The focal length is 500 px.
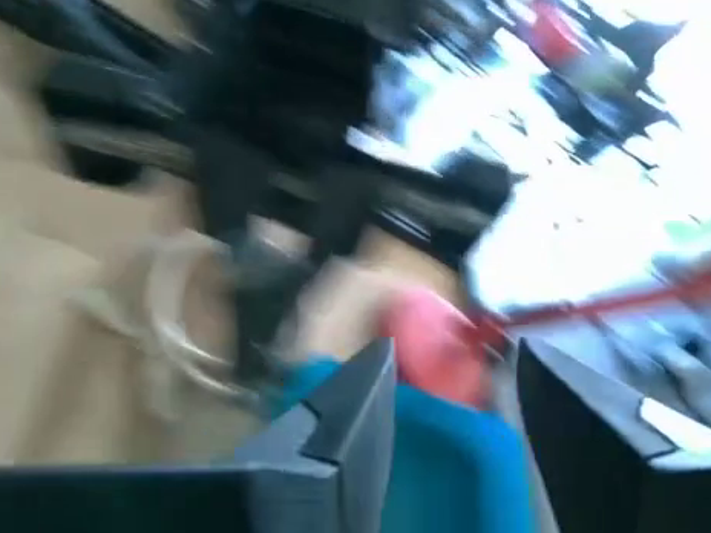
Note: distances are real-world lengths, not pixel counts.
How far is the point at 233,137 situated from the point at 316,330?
318 mm

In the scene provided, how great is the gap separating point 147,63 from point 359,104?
38.1 cm

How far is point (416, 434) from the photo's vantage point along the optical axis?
1.617ft

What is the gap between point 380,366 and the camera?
0.088m

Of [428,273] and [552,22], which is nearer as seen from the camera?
[428,273]

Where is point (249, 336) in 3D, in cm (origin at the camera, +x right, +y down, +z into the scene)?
(-3.3, 2.2, 16.4)

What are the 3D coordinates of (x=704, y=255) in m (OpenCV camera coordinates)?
(0.312, -0.010, 0.408)

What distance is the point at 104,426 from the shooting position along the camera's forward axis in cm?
34.0

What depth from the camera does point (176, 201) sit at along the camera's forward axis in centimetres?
45.9

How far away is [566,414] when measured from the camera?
0.075m

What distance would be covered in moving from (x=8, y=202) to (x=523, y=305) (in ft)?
1.435

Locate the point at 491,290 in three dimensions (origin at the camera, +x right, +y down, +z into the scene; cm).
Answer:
(18.8, 3.3, 66.7)

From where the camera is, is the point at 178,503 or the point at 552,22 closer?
the point at 178,503

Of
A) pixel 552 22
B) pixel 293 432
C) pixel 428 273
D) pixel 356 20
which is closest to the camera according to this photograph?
pixel 293 432

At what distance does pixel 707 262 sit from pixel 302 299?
0.404 metres

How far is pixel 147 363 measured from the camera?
1.236 ft

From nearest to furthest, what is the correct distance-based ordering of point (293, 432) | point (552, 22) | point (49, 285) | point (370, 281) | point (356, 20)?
point (293, 432), point (356, 20), point (49, 285), point (370, 281), point (552, 22)

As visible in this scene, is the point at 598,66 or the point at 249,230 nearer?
the point at 249,230

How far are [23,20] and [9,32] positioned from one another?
1.7 cm

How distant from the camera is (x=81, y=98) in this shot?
0.597 ft

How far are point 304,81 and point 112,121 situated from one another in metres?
0.070

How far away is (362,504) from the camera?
0.233ft

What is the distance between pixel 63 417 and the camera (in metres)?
0.330
